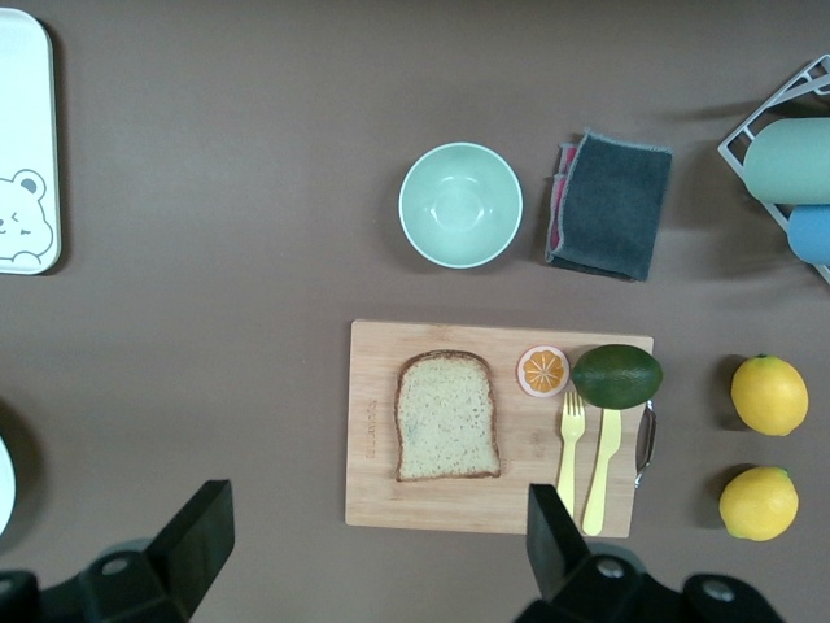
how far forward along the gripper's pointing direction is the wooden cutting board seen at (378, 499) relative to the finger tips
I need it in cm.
38.9 cm.

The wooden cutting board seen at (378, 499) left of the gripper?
yes

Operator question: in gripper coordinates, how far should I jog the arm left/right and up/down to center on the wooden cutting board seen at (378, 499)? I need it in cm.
Left: 3.1 cm / down: 19.8 cm.

